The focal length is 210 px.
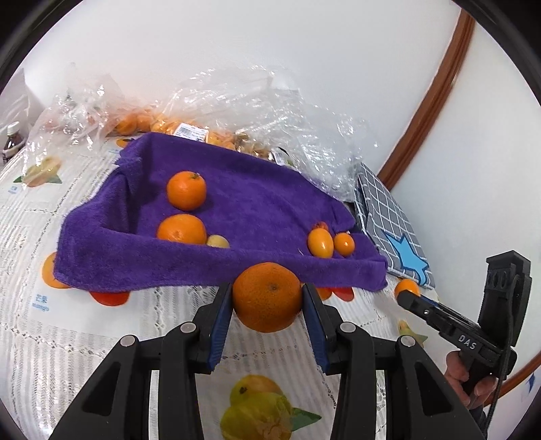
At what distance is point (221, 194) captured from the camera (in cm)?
26.0

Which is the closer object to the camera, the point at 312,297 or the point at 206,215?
the point at 312,297

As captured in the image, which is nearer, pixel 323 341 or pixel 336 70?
pixel 323 341

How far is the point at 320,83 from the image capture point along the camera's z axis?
407mm

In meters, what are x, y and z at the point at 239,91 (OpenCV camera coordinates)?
(-0.056, -0.287, 0.344)

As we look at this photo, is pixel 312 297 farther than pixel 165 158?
No

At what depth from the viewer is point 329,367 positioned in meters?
0.066

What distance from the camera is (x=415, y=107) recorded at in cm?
49.1

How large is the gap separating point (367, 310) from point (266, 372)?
0.534 ft

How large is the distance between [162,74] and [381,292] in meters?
0.584

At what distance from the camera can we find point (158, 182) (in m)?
0.217

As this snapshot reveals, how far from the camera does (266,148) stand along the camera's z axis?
1.206 feet

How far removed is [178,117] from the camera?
315mm

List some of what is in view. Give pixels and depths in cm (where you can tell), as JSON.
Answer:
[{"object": "bottle", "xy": [12, 139]}, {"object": "purple towel", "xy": [237, 203], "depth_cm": 26.0}]

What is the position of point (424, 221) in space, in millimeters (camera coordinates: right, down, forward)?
(509, -42, 534)

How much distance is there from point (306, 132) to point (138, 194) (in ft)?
1.086

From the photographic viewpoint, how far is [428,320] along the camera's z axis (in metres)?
0.147

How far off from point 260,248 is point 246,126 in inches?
10.98
